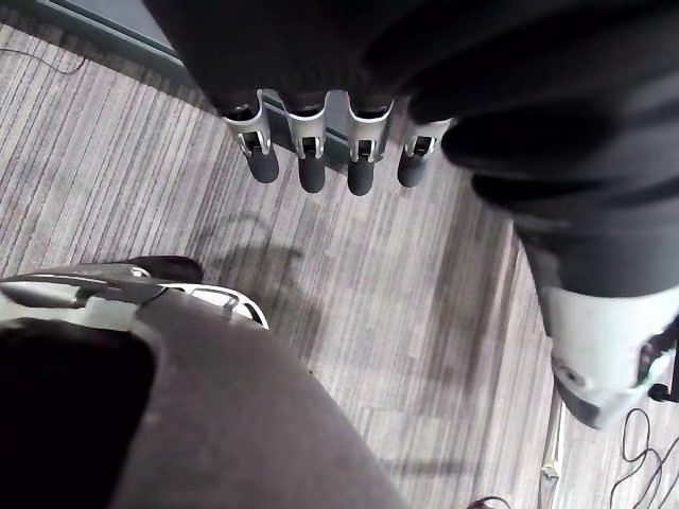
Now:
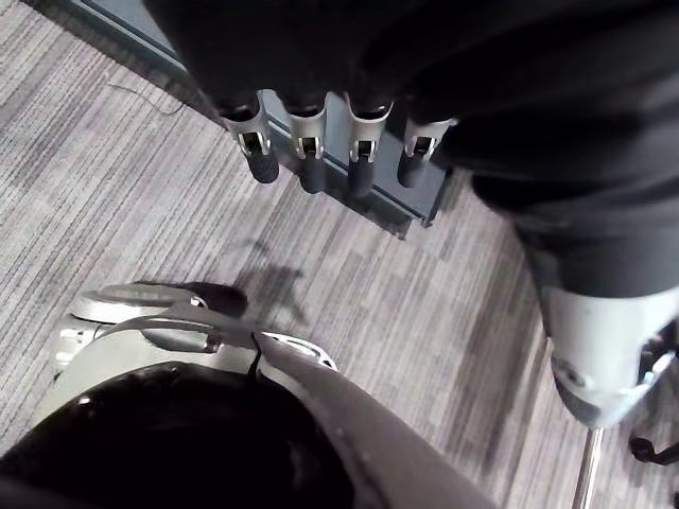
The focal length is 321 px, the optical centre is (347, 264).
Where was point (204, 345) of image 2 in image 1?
[73, 299]
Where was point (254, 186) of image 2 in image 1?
[185, 142]
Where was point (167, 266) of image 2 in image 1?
[105, 244]
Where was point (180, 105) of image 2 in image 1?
[81, 61]
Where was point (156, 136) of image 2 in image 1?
[60, 100]
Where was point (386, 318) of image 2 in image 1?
[354, 263]
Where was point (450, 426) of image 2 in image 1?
[430, 356]
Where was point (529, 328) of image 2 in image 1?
[497, 251]
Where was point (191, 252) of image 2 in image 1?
[129, 226]
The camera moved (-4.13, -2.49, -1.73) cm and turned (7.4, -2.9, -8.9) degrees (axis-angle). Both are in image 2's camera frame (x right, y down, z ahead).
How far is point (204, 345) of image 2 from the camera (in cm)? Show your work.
Match in image 1: (73, 299)
Lens distortion: small
Corrected for the turn = (73, 299) rotated by (-7.4, 2.9, 8.9) degrees = (91, 298)
Shift in x = 91 − 204 = -113 px
Pixels from centre = 91 − 347 = -256 px
Depth = (focal length × move right − pixels from centre × move ahead) / shift = (321 × (-4.13) − (-256) × (-1.73)) / (-113) = (-1325.73 − 442.88) / (-113) = -1768.61 / (-113) = 15.7 cm
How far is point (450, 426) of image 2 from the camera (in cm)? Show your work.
Match in image 1: (430, 356)
Lens distortion: small
Corrected for the turn = (430, 356) rotated by (-7.4, 2.9, 8.9) degrees = (433, 418)
Shift in x = 433 − 450 = -17 px
Pixels from centre = 433 − 347 = 86 px
Depth = (focal length × move right − pixels from centre × move ahead) / shift = (321 × (-4.13) − 86 × (-1.73)) / (-17) = (-1325.73 − (-148.78)) / (-17) = -1176.95 / (-17) = 69.2 cm
